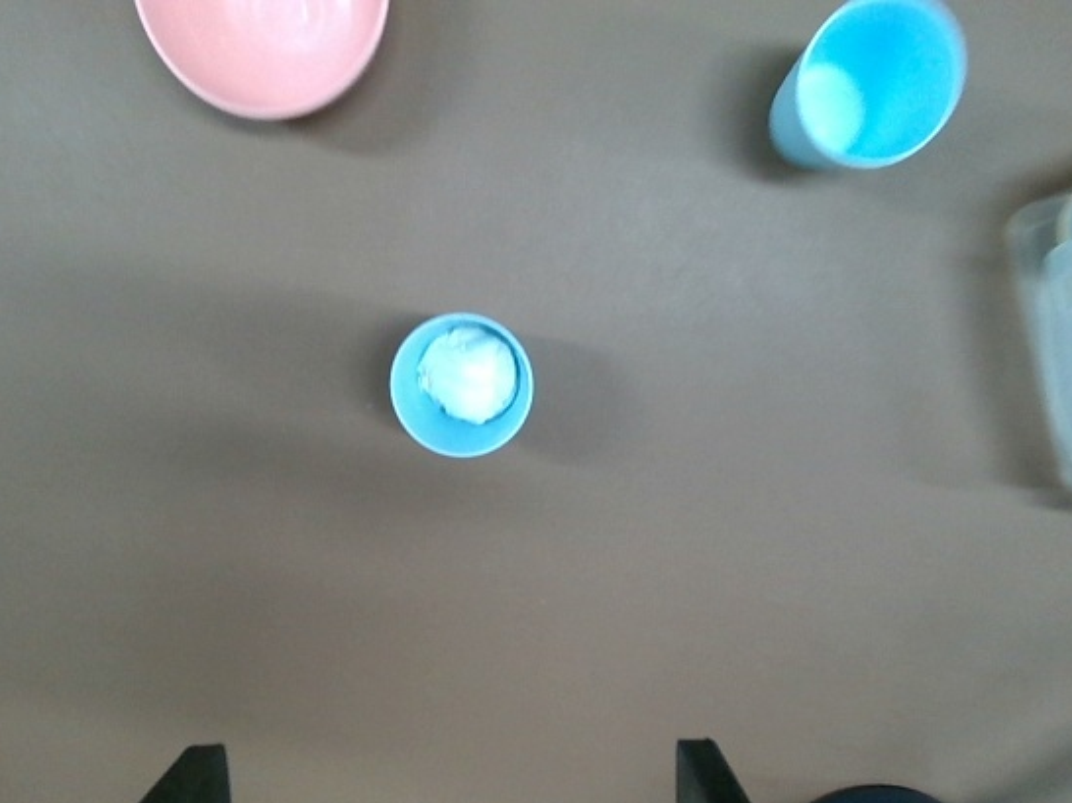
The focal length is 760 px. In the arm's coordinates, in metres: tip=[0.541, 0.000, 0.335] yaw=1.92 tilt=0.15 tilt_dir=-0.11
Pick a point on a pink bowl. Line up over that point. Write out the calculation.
Pink bowl: pixel (271, 59)
Spot straight below the gripper: (517, 436)
Error right in the picture ≈ -0.138 m
Error up in the picture ≈ 0.225 m
Picture right, in the arm's axes = (cos(yaw), sin(yaw)) = (cos(1.92), sin(1.92)) = (-0.342, 0.940)
Picture up, in the arm's axes = (-sin(yaw), cos(yaw)) = (-0.940, -0.342)
Move = error right × picture right + error up × picture up = -0.138 × (-0.342, 0.940) + 0.225 × (-0.940, -0.342) = (-0.164, -0.207) m
Target = tip + move = (0.541, 0.000) + (-0.164, -0.207) = (0.377, -0.207) m
Distance to move = √((-0.164)² + (-0.207)²) = 0.264 m
Lined up already (within 0.02 m)? 0.264 ≥ 0.02, so no
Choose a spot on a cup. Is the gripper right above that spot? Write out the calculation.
Cup: pixel (450, 436)
Spot straight below the gripper: (517, 436)
Error right in the picture ≈ -0.039 m
Error up in the picture ≈ 0.008 m
Picture right, in the arm's axes = (cos(yaw), sin(yaw)) = (cos(1.92), sin(1.92)) = (-0.342, 0.940)
Picture up, in the arm's axes = (-sin(yaw), cos(yaw)) = (-0.940, -0.342)
Move = error right × picture right + error up × picture up = -0.039 × (-0.342, 0.940) + 0.008 × (-0.940, -0.342) = (0.006, -0.039) m
Target = tip + move = (0.541, 0.000) + (0.006, -0.039) = (0.547, -0.039) m
Distance to move = √(0.006² + (-0.039)²) = 0.039 m
Lined up (within 0.02 m)? 0.039 ≥ 0.02, so no
